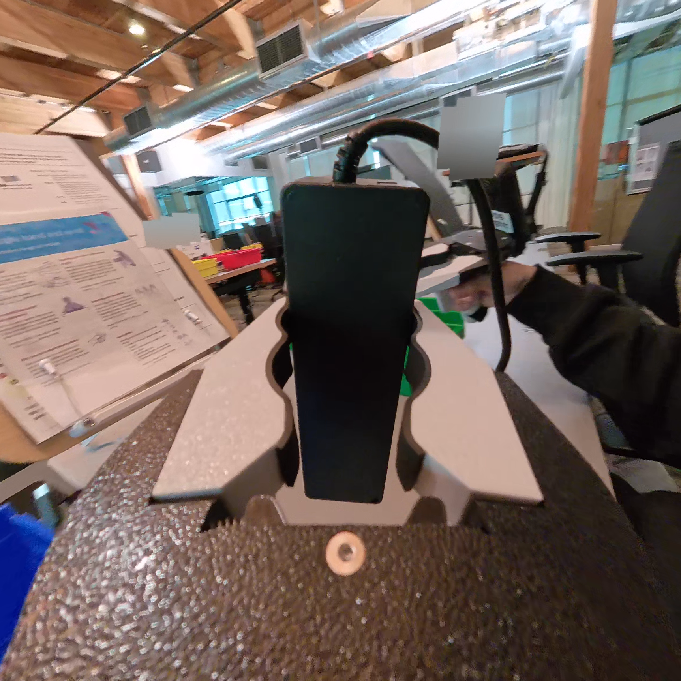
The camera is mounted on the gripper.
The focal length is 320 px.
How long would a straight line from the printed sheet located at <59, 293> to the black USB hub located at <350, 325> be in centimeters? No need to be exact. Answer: 49 centimeters
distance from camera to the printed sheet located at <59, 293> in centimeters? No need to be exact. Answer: 43 centimeters
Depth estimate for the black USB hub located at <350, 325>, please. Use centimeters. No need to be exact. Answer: 12 centimeters
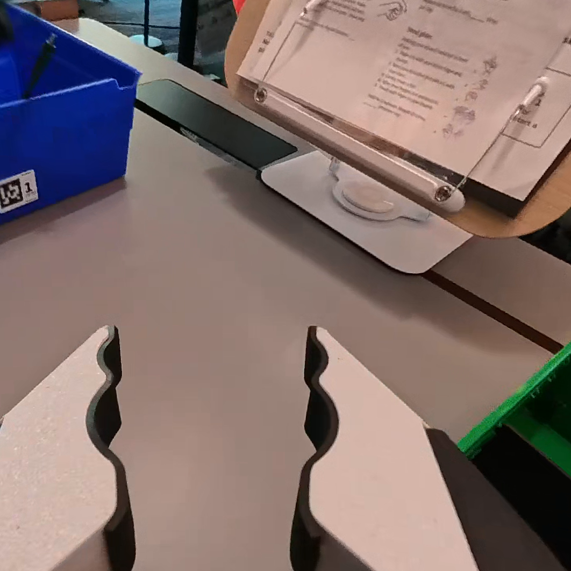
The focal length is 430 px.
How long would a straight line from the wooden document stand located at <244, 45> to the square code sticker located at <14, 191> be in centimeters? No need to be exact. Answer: 26 centimeters
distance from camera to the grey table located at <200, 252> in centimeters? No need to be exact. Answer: 42 centimeters
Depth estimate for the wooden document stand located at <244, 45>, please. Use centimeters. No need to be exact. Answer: 47 centimeters
